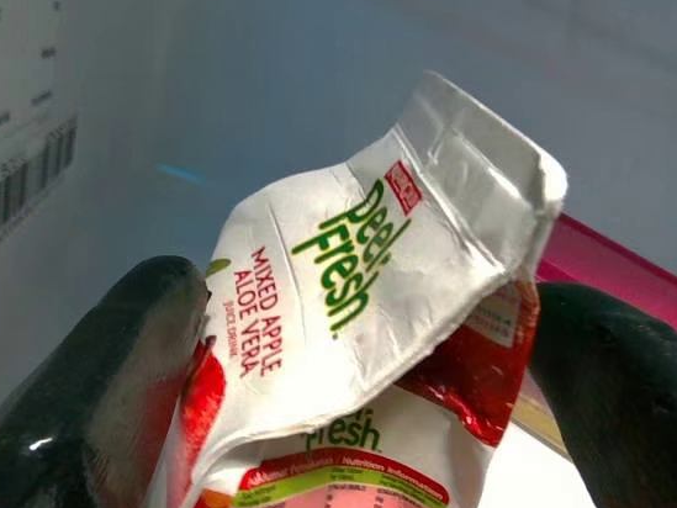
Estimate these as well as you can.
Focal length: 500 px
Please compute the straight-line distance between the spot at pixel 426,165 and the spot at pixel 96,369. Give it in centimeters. 6.1 centimeters
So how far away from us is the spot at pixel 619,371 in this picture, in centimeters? 7.0 centimeters
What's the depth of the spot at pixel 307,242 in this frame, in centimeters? 10.1 centimeters
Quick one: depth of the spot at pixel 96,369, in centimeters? 6.1 centimeters
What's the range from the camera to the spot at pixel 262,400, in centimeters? 7.8 centimeters
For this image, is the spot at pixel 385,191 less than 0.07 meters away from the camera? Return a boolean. false
